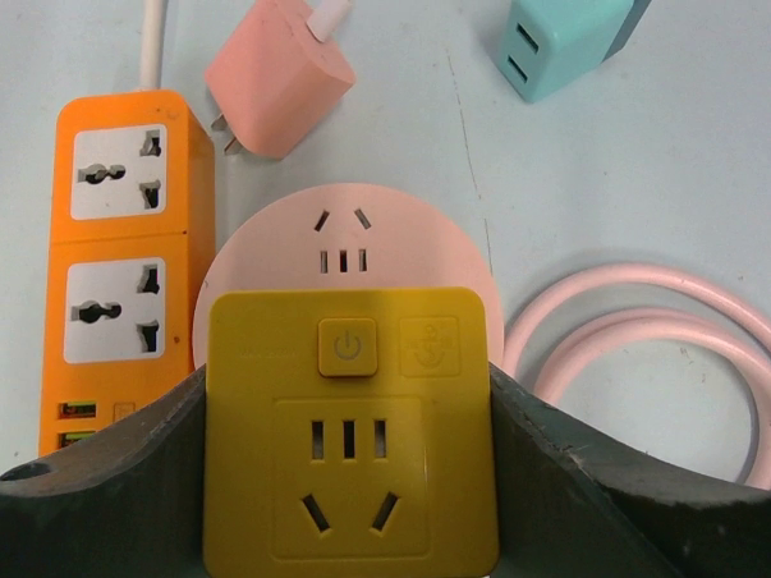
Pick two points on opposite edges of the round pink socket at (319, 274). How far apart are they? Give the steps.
True size ~ 8.9 cm
Edge pixels: (207, 275), (491, 273)
Size in the image = sqrt((491 - 207)**2 + (275 - 273)**2) = 284 px
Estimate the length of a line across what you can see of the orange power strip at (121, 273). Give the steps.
True size ~ 4.9 cm
Edge pixels: (49, 269), (202, 278)
Size in the image = sqrt((202 - 49)**2 + (278 - 269)**2) = 153 px
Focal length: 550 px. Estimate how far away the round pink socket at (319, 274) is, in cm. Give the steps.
Distance from the camera = focal length * true size / size in the image = 550 * 8.9 / 284 = 17.2 cm
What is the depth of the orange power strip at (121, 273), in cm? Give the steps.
Distance from the camera = focal length * true size / size in the image = 550 * 4.9 / 153 = 17.6 cm
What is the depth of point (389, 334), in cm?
11.2
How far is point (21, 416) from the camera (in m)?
0.199
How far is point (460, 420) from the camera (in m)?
0.110
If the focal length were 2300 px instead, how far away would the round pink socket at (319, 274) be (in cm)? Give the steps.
Distance from the camera = focal length * true size / size in the image = 2300 * 8.9 / 284 = 72.1 cm
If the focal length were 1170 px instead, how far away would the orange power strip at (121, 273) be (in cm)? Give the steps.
Distance from the camera = focal length * true size / size in the image = 1170 * 4.9 / 153 = 37.5 cm
